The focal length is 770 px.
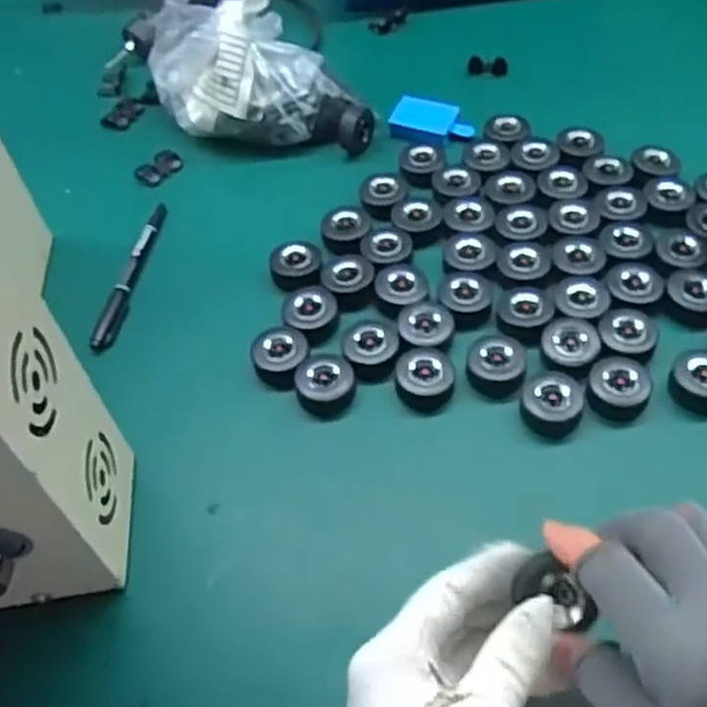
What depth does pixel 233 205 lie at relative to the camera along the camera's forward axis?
0.603 m

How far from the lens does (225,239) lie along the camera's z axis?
1.896 ft

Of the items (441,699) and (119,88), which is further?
(119,88)

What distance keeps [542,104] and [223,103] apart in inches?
11.10

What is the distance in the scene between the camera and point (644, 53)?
2.324ft

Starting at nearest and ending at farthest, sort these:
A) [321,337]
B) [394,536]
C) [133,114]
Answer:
[394,536]
[321,337]
[133,114]

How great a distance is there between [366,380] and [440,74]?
0.343 m

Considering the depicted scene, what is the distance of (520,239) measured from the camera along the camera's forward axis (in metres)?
0.543

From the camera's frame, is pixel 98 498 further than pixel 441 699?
Yes

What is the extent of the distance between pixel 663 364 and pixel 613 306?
0.050 m

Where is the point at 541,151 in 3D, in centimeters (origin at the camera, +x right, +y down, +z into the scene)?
(14.8, -15.9, 60.0)

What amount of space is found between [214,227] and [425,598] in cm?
34.9

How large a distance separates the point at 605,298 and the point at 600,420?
0.088 metres

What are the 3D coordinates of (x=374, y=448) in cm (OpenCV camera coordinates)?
(1.3, 5.9, 47.6)

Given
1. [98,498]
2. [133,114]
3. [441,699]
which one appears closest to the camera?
[441,699]

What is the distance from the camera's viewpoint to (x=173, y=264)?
1.867 ft

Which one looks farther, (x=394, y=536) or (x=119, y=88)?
(x=119, y=88)

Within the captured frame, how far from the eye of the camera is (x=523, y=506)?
45.8 cm

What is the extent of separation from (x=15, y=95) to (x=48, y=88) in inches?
1.33

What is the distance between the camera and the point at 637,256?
20.71 inches

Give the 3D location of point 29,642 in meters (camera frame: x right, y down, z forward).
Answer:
(-0.170, 0.152, 0.415)

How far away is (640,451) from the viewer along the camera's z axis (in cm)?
46.6

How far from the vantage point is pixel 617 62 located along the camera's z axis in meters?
0.706
